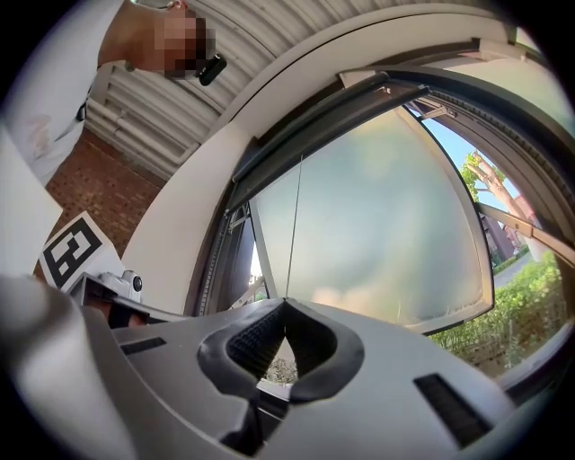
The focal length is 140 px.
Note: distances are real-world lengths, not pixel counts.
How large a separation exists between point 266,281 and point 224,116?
1.472 metres

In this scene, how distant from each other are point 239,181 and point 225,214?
0.221 m

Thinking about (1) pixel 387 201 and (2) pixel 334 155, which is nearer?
(1) pixel 387 201

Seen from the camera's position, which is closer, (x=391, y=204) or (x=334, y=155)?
(x=391, y=204)

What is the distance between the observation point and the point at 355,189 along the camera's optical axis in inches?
17.15

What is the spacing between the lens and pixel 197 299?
371 mm

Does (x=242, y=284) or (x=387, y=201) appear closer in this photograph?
(x=387, y=201)

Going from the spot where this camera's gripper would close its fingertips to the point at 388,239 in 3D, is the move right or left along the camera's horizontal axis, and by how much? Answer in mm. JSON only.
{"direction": "right", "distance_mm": 324}

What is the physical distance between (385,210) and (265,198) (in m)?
0.536

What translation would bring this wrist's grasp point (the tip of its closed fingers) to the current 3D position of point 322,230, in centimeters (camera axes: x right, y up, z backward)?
(14.0, 5.7, -39.2)

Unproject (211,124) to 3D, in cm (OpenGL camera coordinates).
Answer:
(-85.1, 121.7, -119.1)

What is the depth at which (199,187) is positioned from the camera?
0.565 meters

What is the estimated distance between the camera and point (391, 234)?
0.361 metres

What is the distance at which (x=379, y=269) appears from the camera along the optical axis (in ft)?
1.223

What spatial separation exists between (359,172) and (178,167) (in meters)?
1.790

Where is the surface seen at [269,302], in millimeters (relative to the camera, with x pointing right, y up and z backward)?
(-14, -57, -102)

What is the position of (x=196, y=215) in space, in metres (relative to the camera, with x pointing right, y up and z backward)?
(-0.386, 0.070, -0.518)

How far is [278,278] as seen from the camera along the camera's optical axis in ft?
1.954

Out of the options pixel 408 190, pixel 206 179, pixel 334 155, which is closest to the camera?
pixel 408 190

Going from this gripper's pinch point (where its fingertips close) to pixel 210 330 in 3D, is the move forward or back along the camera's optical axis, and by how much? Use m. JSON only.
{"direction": "back", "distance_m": 0.053}

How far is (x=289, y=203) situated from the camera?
593mm

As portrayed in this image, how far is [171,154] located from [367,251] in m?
1.855

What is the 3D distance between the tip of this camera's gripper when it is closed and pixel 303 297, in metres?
0.464

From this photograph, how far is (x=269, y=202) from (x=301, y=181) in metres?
0.189

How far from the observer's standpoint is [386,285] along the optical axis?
1.155 ft

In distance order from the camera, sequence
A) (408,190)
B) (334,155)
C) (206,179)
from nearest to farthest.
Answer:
(408,190) < (334,155) < (206,179)

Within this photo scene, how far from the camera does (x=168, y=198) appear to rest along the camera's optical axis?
43.1 cm
